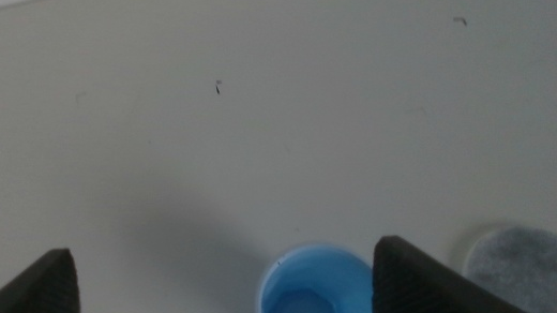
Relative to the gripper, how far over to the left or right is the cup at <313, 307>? right: 5.8 centimeters
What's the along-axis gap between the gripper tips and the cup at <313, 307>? 15.1 centimeters
